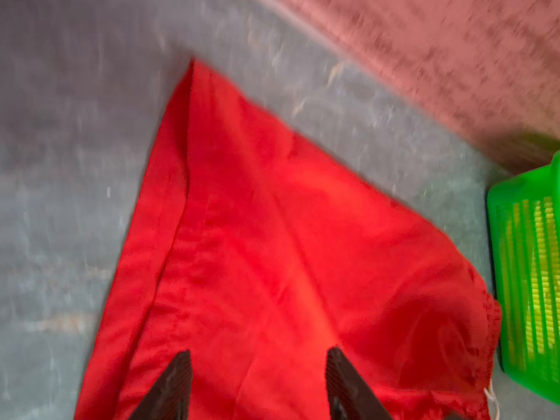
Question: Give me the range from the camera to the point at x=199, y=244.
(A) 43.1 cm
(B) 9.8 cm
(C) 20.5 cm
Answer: (C)

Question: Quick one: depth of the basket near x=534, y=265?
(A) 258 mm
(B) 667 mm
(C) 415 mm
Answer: (C)

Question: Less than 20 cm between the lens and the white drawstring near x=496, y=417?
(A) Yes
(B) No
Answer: (B)

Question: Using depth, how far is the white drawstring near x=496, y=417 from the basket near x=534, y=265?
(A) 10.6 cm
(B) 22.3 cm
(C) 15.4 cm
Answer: (B)

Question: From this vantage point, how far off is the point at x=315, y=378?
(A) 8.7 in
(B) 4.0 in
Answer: (A)

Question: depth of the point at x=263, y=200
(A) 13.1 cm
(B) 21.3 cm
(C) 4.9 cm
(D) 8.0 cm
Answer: (B)

